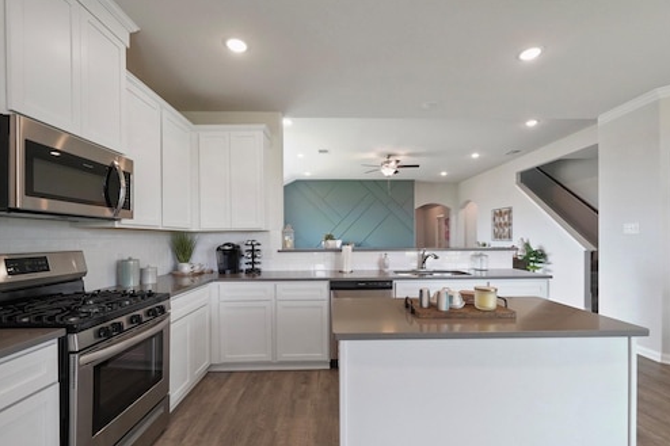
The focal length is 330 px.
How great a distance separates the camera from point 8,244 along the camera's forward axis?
1684mm

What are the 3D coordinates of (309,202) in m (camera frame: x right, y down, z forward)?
(-0.67, -0.53, 8.99)

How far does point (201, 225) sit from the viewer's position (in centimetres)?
318

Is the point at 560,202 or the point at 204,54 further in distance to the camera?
the point at 560,202

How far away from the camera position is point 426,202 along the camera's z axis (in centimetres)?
949

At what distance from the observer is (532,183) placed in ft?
22.1

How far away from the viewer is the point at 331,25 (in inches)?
86.1

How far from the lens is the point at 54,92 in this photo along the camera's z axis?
1.58 m

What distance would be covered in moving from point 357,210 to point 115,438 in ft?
25.3

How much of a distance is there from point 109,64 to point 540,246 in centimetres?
641

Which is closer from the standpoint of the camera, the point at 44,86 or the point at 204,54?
the point at 44,86

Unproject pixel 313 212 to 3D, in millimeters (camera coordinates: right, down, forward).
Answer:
(-561, -265, 8963)

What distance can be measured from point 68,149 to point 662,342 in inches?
196

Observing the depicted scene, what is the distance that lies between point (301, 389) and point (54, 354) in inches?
69.4

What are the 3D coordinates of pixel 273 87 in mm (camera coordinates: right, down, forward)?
(-559, -1229, 3051)

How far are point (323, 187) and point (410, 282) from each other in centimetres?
632

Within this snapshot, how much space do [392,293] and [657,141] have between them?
3.04m

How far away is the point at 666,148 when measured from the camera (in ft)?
10.3

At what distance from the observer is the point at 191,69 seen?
2.75 meters

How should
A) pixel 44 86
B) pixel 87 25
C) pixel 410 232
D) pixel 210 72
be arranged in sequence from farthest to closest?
pixel 410 232, pixel 210 72, pixel 87 25, pixel 44 86

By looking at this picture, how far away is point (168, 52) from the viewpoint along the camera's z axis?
2.51 meters

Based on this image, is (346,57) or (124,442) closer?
(124,442)

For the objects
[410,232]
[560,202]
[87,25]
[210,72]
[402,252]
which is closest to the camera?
[87,25]
